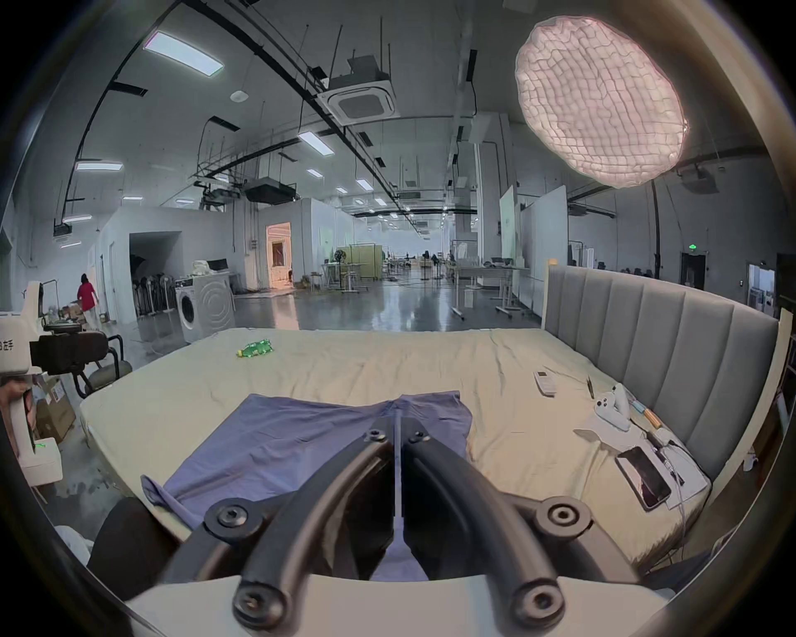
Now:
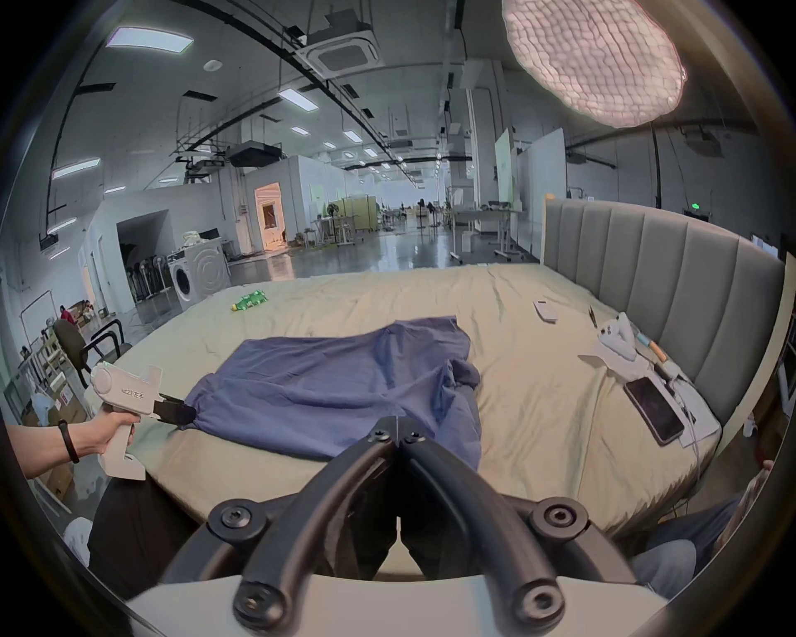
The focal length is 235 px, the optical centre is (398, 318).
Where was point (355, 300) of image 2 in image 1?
[361, 364]
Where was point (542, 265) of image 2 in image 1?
[544, 330]
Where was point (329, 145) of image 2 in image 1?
[341, 190]
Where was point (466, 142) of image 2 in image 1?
[472, 195]
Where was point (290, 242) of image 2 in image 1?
[295, 283]
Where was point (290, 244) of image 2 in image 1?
[296, 285]
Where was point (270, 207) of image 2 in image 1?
[279, 244]
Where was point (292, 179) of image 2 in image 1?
[303, 221]
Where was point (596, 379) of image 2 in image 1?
[589, 453]
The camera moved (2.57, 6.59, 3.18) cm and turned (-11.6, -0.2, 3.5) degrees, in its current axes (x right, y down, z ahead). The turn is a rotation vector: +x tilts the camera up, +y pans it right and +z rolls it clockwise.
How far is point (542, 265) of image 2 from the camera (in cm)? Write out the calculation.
In image 1: (544, 330)
Lens distortion: too large to triangulate
Depth ≈ 105.3 cm
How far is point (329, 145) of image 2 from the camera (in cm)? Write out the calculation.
In image 1: (341, 190)
Lens distortion: too large to triangulate
Depth ≈ 598.9 cm
